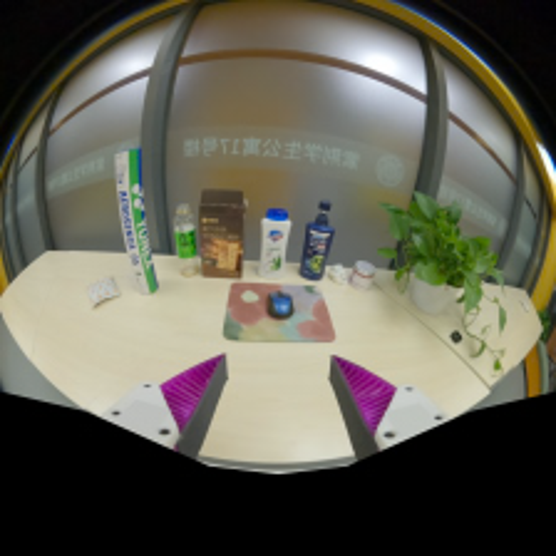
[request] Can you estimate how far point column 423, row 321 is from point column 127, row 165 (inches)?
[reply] 34.3
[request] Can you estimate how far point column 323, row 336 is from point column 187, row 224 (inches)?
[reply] 17.7
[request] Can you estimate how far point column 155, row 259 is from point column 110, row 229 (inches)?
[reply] 14.7
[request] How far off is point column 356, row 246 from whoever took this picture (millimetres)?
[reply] 821
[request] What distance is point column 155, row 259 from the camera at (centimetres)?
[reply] 67.7
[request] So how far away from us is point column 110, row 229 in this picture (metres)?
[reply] 0.747
